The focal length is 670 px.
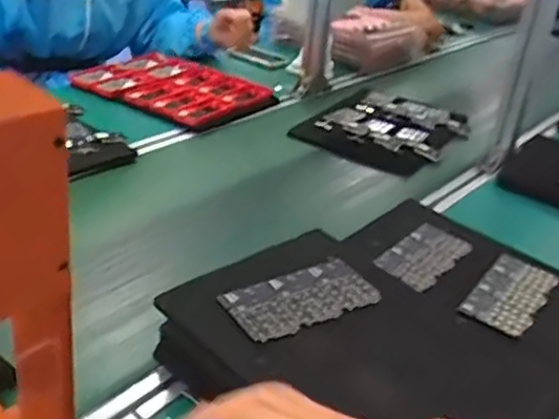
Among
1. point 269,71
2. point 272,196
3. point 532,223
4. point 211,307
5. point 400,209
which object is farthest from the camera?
point 269,71

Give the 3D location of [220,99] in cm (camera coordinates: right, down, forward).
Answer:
(-10.3, -19.4, 118.7)

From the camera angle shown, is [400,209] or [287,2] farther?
[287,2]

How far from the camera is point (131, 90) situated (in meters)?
1.185

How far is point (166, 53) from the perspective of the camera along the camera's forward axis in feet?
4.516

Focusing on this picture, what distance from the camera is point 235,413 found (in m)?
0.423

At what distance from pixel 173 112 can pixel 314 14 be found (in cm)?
29.7

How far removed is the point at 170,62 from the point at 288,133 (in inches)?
12.73

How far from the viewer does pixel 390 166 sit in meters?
1.158

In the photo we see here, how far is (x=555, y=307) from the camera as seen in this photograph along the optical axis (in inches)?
35.14

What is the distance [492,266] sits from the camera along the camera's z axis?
86.5 cm

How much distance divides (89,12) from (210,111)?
342 millimetres

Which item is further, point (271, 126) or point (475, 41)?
point (475, 41)

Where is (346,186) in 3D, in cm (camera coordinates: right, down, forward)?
(11.8, -4.1, 117.4)

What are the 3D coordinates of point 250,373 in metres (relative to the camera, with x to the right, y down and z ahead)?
(-0.026, 0.148, 0.602)

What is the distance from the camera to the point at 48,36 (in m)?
1.279

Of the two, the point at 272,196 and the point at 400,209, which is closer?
the point at 400,209

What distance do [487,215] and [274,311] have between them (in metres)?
0.608

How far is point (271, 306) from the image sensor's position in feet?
2.185

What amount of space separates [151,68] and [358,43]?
0.424m

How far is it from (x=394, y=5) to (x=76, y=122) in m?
0.905

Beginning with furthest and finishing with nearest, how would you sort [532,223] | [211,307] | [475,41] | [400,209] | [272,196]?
[475,41] > [272,196] > [532,223] > [400,209] > [211,307]

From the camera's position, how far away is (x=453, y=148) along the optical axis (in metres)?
1.329
